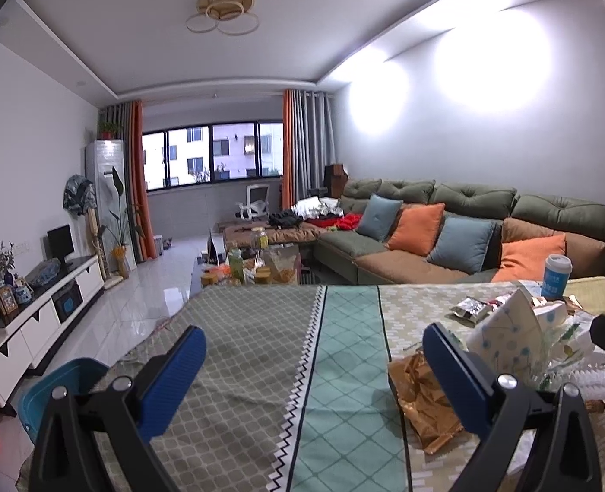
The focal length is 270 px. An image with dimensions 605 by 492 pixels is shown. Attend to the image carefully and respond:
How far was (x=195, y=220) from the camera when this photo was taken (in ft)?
14.332

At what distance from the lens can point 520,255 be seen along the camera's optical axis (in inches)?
39.32

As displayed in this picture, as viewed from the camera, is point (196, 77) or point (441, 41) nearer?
point (441, 41)

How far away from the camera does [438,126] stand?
1963 millimetres

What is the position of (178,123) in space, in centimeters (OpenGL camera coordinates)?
(-211.5, 205.3, -379.1)

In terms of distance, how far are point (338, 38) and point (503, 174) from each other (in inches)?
80.25

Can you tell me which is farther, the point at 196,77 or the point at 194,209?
the point at 194,209

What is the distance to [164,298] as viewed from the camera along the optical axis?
6.931 ft

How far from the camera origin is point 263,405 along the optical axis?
0.199m

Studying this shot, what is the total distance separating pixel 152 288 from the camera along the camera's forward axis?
233.2 cm

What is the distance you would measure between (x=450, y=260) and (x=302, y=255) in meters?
1.388

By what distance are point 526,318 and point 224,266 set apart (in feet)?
4.441

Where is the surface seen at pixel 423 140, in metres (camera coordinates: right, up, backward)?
(1.123, 0.996, -2.167)

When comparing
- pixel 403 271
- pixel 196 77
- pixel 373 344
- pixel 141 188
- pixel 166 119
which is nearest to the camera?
pixel 373 344

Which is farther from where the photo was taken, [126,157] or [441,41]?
[126,157]

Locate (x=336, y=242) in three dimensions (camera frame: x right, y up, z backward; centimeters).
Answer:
(27.6, 2.8, -214.9)

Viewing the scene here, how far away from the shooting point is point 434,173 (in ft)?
6.937

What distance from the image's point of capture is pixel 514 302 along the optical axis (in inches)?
6.98

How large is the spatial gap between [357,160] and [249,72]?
1853 mm

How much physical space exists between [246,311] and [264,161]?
4610mm

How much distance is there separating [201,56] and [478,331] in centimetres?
315.3

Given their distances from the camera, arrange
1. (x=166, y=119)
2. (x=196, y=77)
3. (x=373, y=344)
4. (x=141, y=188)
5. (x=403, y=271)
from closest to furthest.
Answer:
(x=373, y=344) < (x=403, y=271) < (x=196, y=77) < (x=141, y=188) < (x=166, y=119)

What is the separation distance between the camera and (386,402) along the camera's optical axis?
19.5 centimetres
